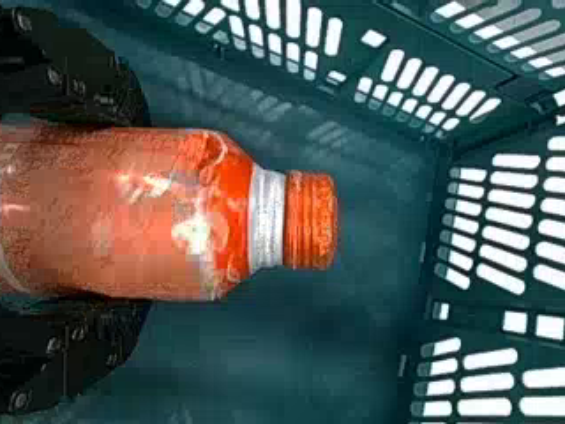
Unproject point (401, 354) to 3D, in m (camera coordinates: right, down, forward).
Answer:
(0.094, 0.112, 0.298)

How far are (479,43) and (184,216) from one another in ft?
0.613

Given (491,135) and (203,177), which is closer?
(203,177)

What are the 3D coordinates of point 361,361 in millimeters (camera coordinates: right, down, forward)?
(59, 113, 287)

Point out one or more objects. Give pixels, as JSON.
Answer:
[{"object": "whitish neck band", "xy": [267, 218]}]

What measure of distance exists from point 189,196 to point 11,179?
6.9cm

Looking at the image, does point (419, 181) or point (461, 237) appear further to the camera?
point (419, 181)

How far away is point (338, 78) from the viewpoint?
0.901 ft

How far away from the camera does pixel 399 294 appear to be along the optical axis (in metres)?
0.304

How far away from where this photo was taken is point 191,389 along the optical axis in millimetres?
249

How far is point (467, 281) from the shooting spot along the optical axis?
0.885 feet

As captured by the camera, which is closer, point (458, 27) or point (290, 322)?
point (458, 27)

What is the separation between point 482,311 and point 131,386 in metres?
0.232

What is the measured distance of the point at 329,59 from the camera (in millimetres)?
257

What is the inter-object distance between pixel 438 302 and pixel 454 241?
0.049m

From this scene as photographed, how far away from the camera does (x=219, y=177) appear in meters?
0.143

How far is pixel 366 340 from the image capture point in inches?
11.45

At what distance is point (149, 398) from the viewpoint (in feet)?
0.792
